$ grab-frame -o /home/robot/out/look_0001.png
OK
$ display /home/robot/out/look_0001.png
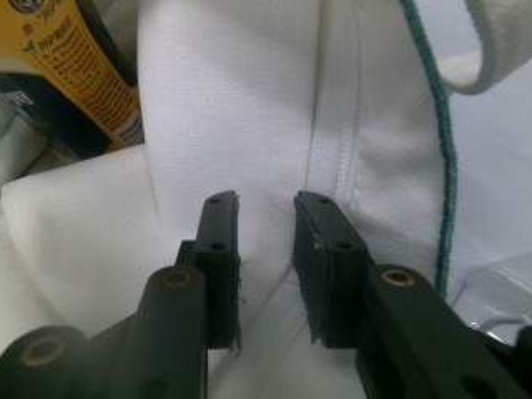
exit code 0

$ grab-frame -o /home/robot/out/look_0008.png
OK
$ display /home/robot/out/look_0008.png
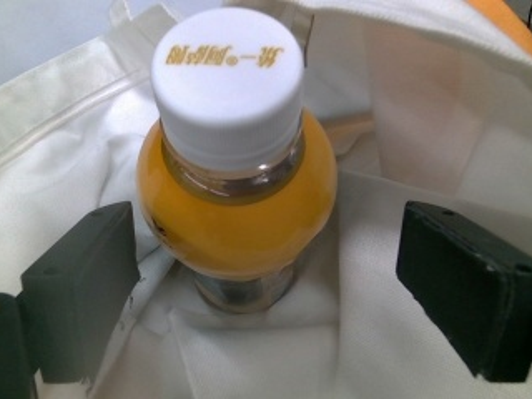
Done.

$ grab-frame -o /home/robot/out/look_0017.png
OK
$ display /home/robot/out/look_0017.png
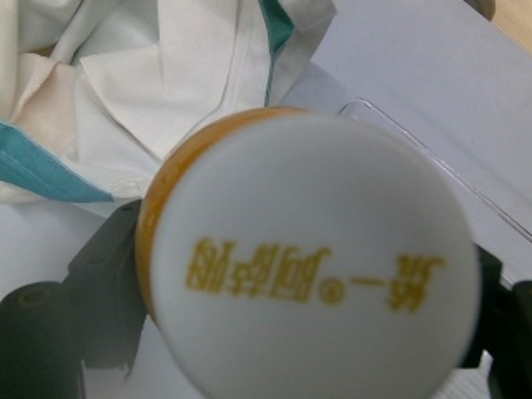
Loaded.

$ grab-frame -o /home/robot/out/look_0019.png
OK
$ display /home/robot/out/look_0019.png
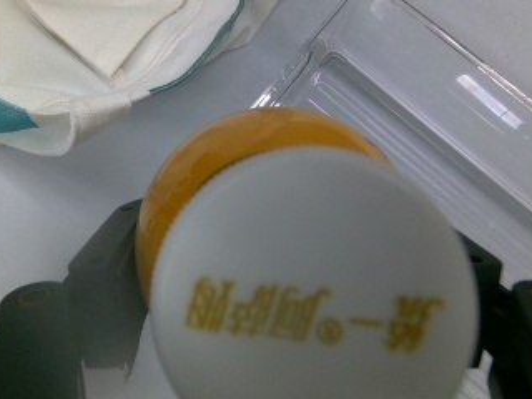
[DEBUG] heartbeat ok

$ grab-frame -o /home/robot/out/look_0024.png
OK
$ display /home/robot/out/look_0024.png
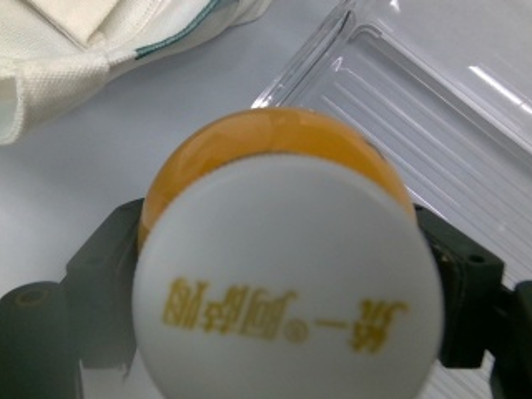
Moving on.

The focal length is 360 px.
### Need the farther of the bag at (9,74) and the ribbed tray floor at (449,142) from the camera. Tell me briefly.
the ribbed tray floor

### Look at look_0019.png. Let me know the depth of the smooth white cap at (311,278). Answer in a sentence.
I'd say 5.8 cm.

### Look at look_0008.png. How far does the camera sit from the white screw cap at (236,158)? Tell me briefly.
Looks like 7.2 cm.

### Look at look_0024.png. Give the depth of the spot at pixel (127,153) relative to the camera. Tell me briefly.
Close to 20.4 cm.

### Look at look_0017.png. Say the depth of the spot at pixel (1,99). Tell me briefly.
Roughly 24.5 cm.

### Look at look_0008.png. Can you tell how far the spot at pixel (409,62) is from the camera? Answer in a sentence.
It's roughly 15.0 cm from the lens.

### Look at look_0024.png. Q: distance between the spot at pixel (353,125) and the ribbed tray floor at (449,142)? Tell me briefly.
~5.4 cm

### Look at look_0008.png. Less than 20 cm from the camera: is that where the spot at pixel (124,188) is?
yep

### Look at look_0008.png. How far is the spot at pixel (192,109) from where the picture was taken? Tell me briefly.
6.2 cm or so.

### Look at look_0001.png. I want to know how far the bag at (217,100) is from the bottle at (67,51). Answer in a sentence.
That's roughly 5.2 cm.

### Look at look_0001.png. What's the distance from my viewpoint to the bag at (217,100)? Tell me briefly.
About 11.6 cm from the camera.

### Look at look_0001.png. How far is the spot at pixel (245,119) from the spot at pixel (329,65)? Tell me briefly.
Estimated: 3.1 cm.

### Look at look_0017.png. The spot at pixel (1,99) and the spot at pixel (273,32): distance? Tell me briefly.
Roughly 20.1 cm.

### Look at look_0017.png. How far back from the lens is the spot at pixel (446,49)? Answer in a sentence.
It's 31.7 cm away.

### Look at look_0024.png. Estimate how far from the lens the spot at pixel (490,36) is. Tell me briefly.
Roughly 21.0 cm.

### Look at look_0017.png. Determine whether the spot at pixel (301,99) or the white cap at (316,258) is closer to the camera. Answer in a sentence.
It looks like the white cap at (316,258) is nearer.

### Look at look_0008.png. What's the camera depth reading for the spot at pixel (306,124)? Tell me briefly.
Somewhere near 9.8 cm.

